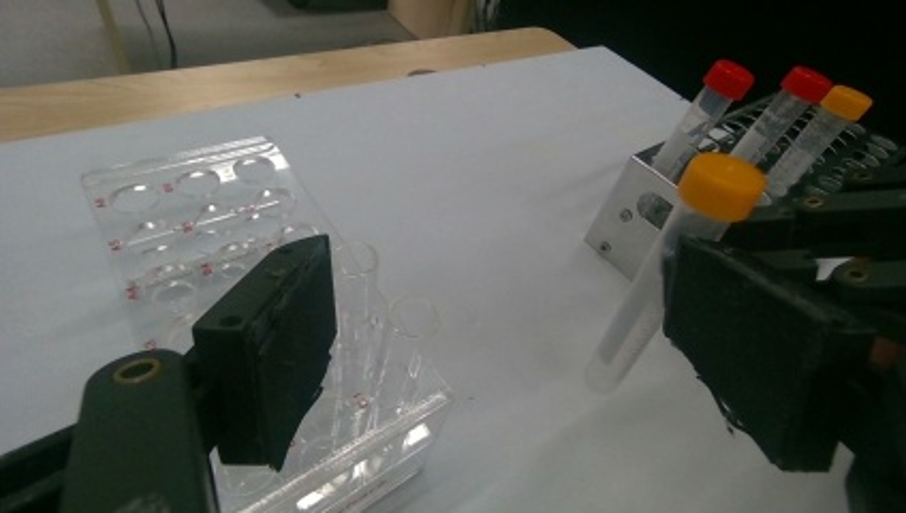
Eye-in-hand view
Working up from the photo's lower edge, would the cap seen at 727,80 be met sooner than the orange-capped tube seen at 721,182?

no

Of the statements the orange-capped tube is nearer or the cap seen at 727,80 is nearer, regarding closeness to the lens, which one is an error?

the cap is nearer

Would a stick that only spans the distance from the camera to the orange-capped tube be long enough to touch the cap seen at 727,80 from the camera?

no

